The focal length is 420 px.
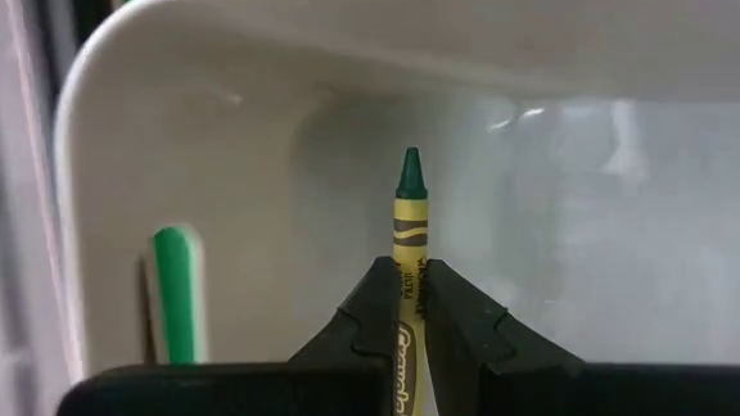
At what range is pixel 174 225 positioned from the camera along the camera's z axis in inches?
3.43

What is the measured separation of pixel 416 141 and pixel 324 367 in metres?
0.10

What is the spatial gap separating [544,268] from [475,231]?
2.4 cm

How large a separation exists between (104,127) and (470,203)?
0.323 feet

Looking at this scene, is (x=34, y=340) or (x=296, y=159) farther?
(x=34, y=340)

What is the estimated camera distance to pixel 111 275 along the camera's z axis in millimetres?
74

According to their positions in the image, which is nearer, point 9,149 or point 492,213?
point 492,213

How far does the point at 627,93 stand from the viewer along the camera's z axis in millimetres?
115

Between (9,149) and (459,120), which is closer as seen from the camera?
(459,120)

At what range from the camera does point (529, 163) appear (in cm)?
12.4

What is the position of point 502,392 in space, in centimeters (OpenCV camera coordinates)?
(1.7, 2.3, 5.2)

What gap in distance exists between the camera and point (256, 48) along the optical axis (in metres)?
0.08

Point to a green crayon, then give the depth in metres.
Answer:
[411, 215], 0.095 metres

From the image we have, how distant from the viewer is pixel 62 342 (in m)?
0.17

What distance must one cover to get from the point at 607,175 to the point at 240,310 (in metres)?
0.11

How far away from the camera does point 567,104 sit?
11.9 cm

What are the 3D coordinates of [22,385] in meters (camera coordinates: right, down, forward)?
(-0.151, 0.078, 0.181)

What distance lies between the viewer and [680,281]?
0.410ft
